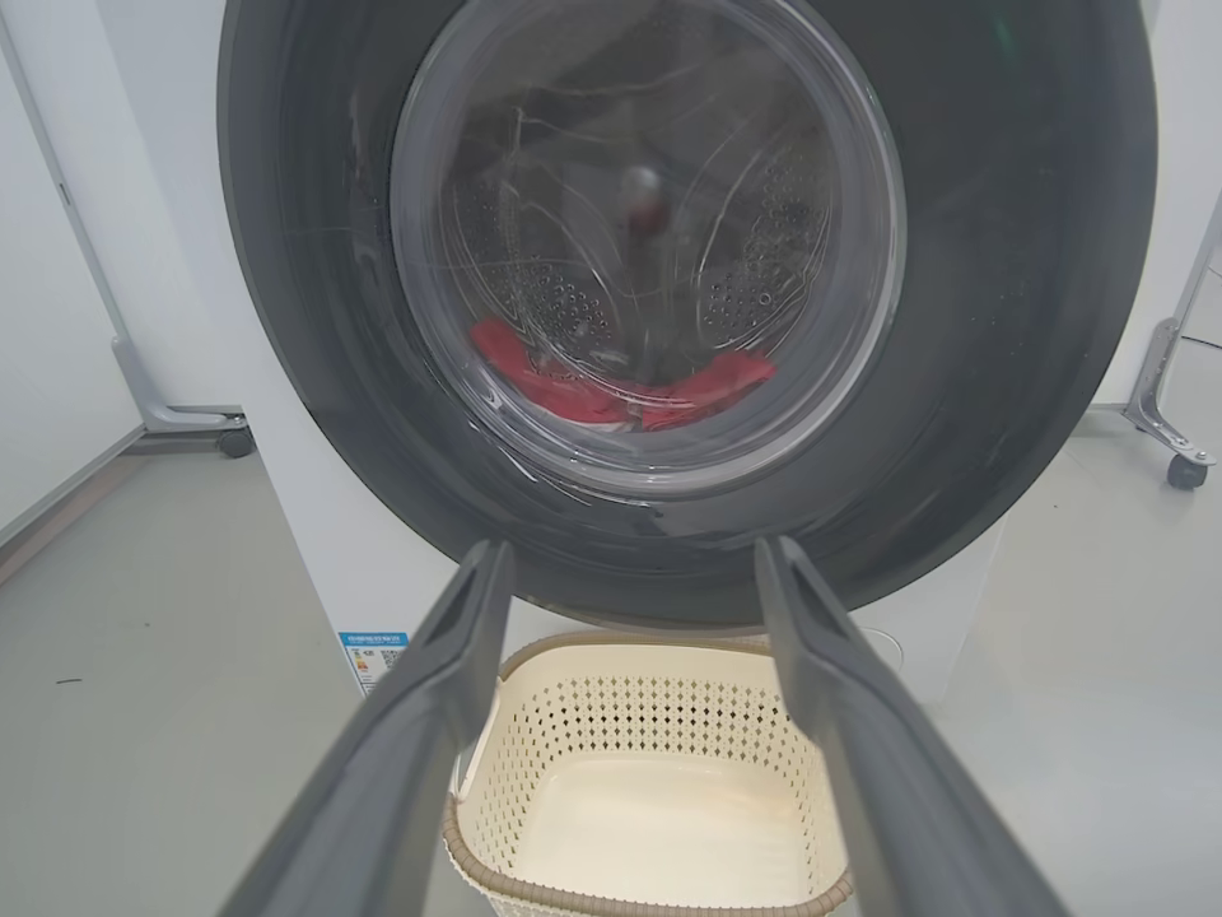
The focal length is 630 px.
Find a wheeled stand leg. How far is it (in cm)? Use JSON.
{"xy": [1190, 462], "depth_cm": 88.6}
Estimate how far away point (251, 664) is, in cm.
66.3
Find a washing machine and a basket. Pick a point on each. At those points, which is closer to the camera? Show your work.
Washing machine: pixel (670, 265), depth ≈ 41.7 cm
Basket: pixel (642, 800), depth ≈ 52.2 cm
Comparison: 41.7 < 52.2
Closer: washing machine
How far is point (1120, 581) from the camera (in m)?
0.742
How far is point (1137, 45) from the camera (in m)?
0.242
